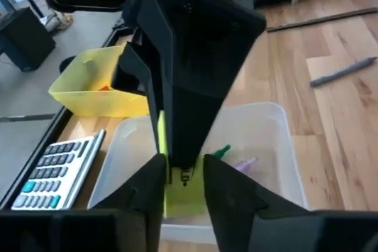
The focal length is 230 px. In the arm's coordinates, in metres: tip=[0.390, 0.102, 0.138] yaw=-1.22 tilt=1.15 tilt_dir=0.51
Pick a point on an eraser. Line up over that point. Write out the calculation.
Eraser: pixel (184, 204)
Spot straight below the gripper: (188, 166)
Error right in the picture ≈ -0.005 m
Error up in the picture ≈ -0.015 m
Picture right, in the arm's axes = (cos(yaw), sin(yaw)) = (cos(-1.22), sin(-1.22)) = (0.344, -0.939)
Picture up, in the arm's axes = (-sin(yaw), cos(yaw)) = (0.939, 0.344)
Move = error right · picture right + error up · picture up = -0.005 · (0.344, -0.939) + (-0.015) · (0.939, 0.344) = (-0.016, 0.000) m
Goal = tip + move = (0.390, 0.102) + (-0.016, 0.000) = (0.374, 0.102) m
Length of the move = √((-0.016)² + 0.000²) = 0.016 m
Lined up before the move (within 0.02 m)? 0.016 < 0.02, so yes
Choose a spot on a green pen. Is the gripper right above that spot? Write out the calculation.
Green pen: pixel (223, 150)
Spot straight below the gripper: (188, 166)
Error right in the picture ≈ 0.010 m
Error up in the picture ≈ 0.111 m
Picture right, in the arm's axes = (cos(yaw), sin(yaw)) = (cos(-1.22), sin(-1.22)) = (0.344, -0.939)
Picture up, in the arm's axes = (-sin(yaw), cos(yaw)) = (0.939, 0.344)
Move = error right · picture right + error up · picture up = 0.010 · (0.344, -0.939) + 0.111 · (0.939, 0.344) = (0.108, 0.029) m
Goal = tip + move = (0.390, 0.102) + (0.108, 0.029) = (0.498, 0.131) m
Length of the move = √(0.108² + 0.029²) = 0.112 m
Lined up (within 0.02 m)? 0.112 ≥ 0.02, so no
